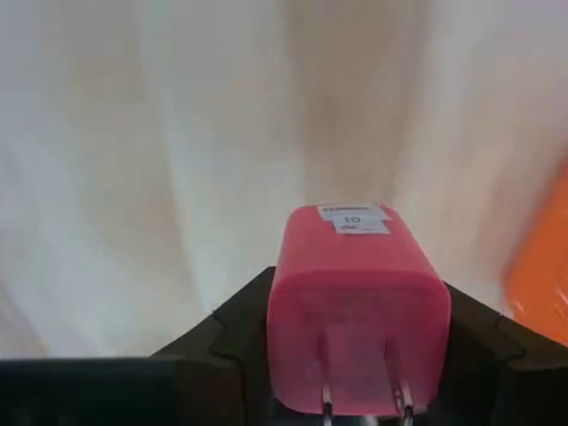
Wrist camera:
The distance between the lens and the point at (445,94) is 12.6 cm.
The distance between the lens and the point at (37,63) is 10.3 cm.
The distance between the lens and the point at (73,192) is 12.8 cm.
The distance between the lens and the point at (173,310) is 17.1 cm.
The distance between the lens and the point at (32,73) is 10.5 cm.
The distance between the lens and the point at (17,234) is 13.5 cm.
